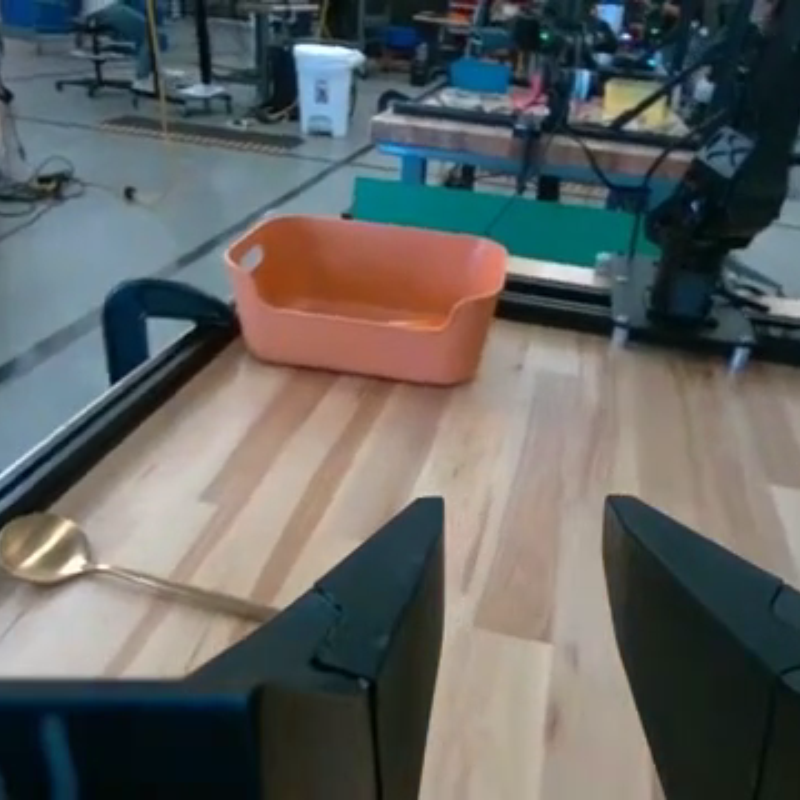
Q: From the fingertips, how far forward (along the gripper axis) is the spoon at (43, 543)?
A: Still 206 mm.
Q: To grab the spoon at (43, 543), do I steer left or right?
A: Left for the spoon at (43, 543).
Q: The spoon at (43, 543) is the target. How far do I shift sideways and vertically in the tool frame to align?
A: The gripper should go 215 mm to the left and 126 mm down.
